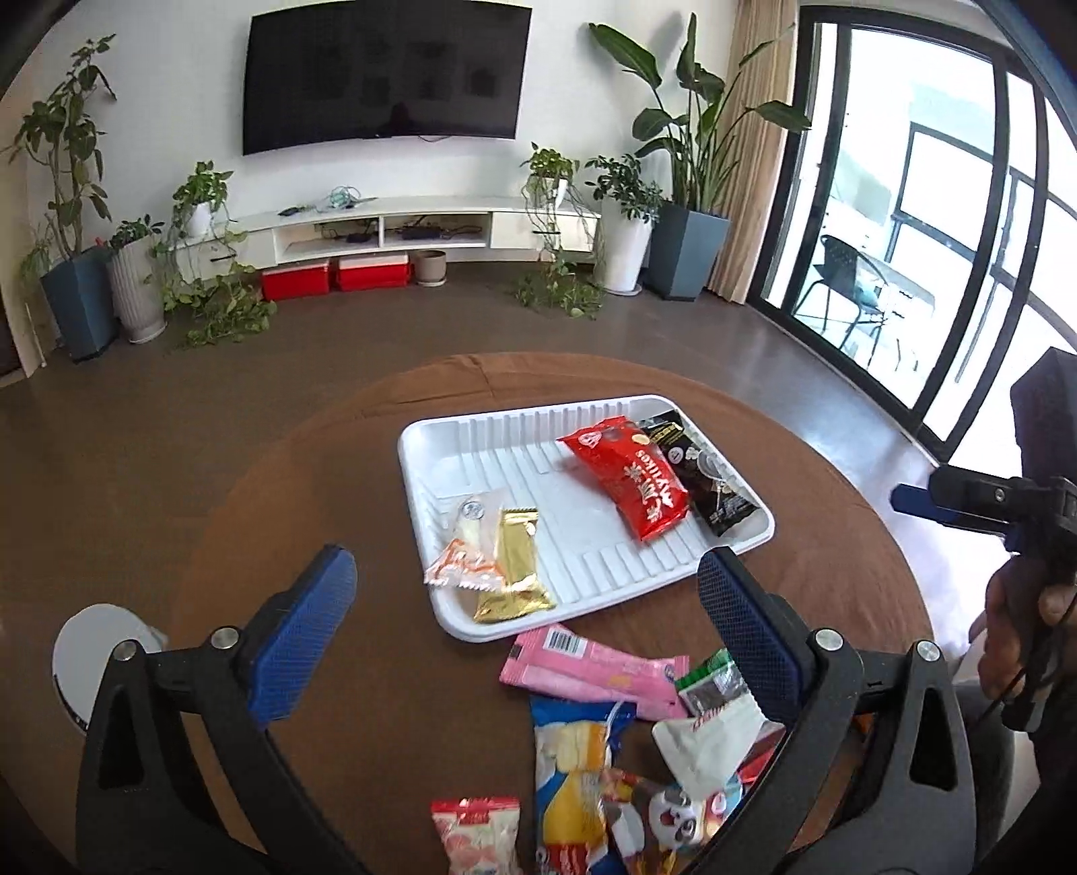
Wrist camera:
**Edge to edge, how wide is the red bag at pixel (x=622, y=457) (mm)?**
That'd be about 57 millimetres.

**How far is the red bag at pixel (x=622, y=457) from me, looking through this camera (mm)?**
It's 350 millimetres away.

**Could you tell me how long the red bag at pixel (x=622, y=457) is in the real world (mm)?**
Approximately 115 millimetres.

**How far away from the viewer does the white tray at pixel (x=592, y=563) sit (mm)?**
The depth is 318 millimetres.

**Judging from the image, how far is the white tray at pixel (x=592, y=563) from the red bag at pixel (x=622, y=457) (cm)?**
It's about 9.4 centimetres.

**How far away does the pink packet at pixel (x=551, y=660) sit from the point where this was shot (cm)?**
Close to 22.5 centimetres.

